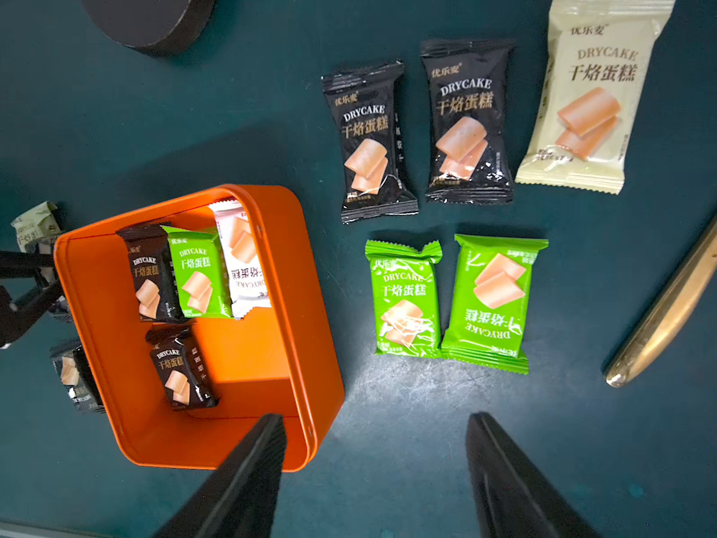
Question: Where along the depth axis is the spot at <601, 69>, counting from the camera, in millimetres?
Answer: 153 millimetres.

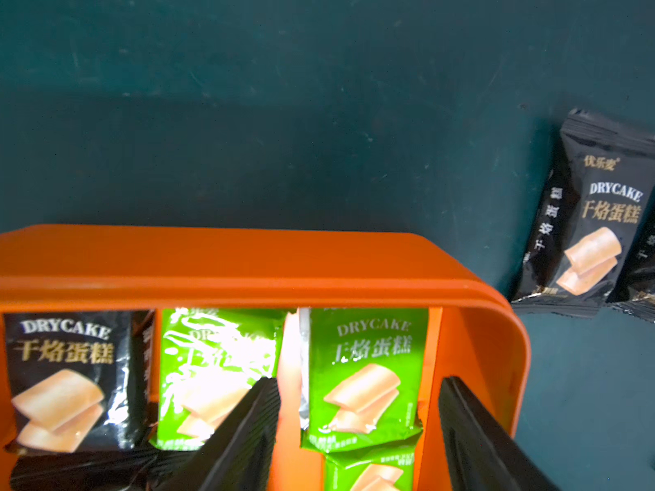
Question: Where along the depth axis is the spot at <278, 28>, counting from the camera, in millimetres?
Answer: 105 millimetres.

